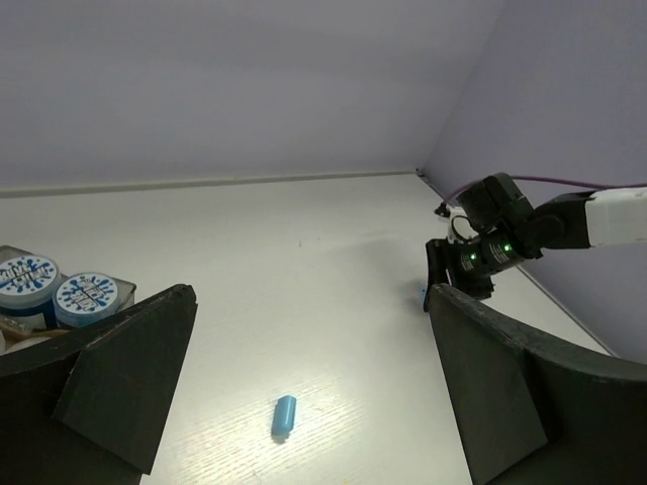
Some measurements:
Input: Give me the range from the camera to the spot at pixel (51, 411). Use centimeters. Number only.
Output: 7.3
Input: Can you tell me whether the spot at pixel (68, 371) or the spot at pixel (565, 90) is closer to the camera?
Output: spot at pixel (68, 371)
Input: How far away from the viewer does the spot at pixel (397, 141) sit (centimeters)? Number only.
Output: 99.7
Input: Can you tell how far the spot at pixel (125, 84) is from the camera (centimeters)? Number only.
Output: 60.8
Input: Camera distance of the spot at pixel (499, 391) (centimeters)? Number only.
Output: 9.2
